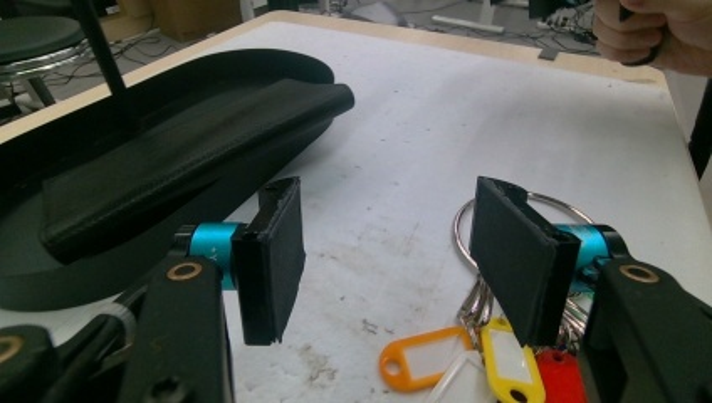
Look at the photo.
Okay, the spot at pixel (x=494, y=106) versus the spot at pixel (x=301, y=287): which one's closer to the camera? The spot at pixel (x=301, y=287).
Does the spot at pixel (x=141, y=76) or the spot at pixel (x=707, y=229) sit farther from the camera? The spot at pixel (x=141, y=76).
dist the spot at pixel (x=494, y=106) to the spot at pixel (x=2, y=281)? A rough figure will do. 36 cm.
If you measured straight from the spot at pixel (x=707, y=229) to the spot at pixel (x=118, y=165) with a ruler, what would you get? A rough figure will do. 37 cm.
